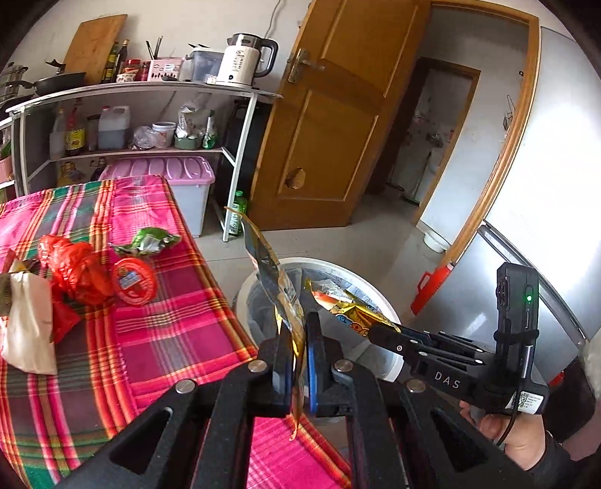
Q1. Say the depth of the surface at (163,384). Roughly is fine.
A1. 13 centimeters.

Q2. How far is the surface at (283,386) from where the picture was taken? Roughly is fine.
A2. 7 centimeters.

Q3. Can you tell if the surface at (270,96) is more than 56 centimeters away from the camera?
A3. Yes.

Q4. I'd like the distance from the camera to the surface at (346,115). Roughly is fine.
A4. 112 centimeters.

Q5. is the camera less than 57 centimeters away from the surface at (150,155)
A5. No.

